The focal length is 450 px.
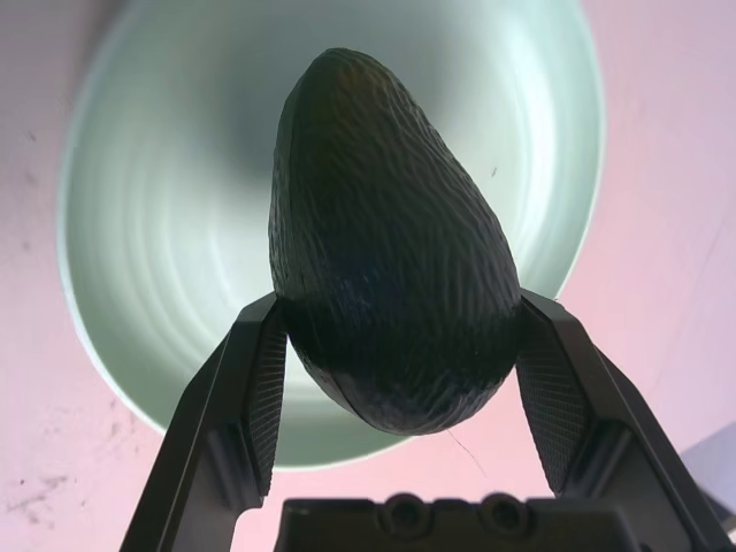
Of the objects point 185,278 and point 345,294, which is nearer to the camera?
point 345,294

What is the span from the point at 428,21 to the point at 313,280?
4.13 inches

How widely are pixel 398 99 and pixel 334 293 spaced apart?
0.151 ft

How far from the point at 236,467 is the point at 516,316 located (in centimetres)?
6.9

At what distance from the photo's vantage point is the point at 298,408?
0.199 m

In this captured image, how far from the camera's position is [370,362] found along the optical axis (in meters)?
0.095

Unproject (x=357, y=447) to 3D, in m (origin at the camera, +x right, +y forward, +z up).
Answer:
(-0.002, 0.211, -0.081)

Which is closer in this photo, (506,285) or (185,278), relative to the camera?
(506,285)

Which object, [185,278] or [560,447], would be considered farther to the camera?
[185,278]

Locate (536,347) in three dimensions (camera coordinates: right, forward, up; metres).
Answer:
(0.040, 0.104, -0.017)

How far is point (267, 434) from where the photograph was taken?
0.303ft

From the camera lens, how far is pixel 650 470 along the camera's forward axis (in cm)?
7.1

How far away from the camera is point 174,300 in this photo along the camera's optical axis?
158 millimetres

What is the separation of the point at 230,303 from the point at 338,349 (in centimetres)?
8.1

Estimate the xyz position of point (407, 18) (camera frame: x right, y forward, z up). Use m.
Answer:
(0.015, 0.147, 0.084)

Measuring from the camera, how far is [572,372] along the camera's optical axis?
0.088m

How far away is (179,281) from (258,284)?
27mm

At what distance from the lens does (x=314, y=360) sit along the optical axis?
0.341 ft

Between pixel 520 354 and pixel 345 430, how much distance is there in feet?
0.388

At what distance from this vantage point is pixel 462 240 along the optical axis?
0.309 feet

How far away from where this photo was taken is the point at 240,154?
5.80 inches
